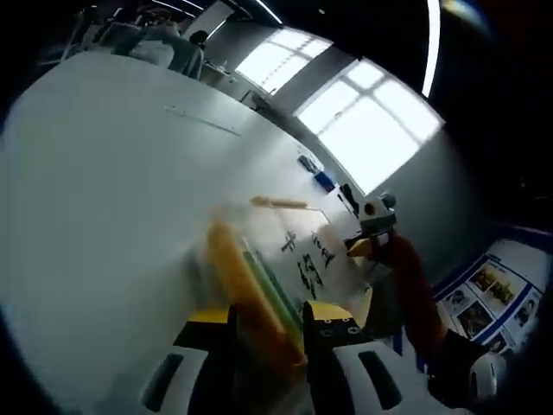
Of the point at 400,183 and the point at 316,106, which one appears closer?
the point at 400,183

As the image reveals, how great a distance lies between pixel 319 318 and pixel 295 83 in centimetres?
306.8

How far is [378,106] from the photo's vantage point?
1.729 metres

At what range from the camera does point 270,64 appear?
2431 mm

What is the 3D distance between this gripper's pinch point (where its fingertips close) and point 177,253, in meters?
0.085

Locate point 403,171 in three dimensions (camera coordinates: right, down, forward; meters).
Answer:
(1.484, -0.573, 1.664)

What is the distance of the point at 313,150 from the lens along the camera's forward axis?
2217mm

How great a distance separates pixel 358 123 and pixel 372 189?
35.06 inches

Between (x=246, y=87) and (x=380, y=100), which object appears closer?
(x=380, y=100)

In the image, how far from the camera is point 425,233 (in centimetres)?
154.6

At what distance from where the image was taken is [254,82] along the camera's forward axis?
2583mm

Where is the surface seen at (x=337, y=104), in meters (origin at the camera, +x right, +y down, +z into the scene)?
(0.870, -1.609, 2.027)

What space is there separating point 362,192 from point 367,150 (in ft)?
1.738

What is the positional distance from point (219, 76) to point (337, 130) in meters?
2.251

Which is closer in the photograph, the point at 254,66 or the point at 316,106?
the point at 316,106

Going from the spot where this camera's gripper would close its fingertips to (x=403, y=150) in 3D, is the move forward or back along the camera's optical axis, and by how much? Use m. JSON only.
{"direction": "forward", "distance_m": 1.524}

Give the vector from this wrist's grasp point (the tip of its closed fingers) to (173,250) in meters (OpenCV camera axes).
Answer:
(-0.084, -0.026, 0.015)

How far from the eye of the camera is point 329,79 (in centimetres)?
195.5

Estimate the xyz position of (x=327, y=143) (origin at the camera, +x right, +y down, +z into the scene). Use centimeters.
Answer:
(70.4, -101.2, 216.7)

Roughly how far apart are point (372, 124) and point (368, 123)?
0.200 ft

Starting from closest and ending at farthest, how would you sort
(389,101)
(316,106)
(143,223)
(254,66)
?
(143,223) → (389,101) → (316,106) → (254,66)

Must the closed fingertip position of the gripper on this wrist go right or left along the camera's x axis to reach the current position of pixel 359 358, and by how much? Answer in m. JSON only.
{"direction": "right", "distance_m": 0.035}

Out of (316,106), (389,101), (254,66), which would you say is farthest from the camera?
(254,66)

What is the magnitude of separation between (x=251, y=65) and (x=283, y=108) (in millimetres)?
1548

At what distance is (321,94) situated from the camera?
2120mm

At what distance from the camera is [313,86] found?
2.092 m

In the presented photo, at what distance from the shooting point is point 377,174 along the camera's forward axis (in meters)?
1.863
